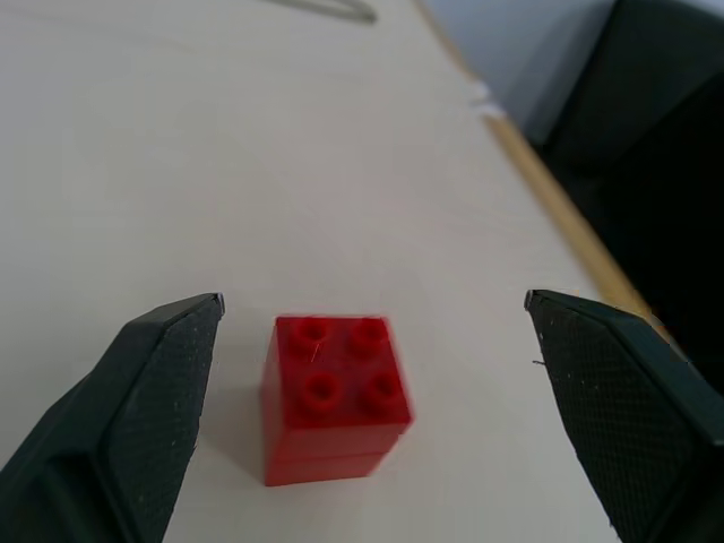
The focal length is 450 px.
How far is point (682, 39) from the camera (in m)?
0.781
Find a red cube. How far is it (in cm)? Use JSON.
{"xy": [335, 406], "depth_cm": 11.0}
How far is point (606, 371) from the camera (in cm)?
7.3
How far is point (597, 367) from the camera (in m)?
0.075
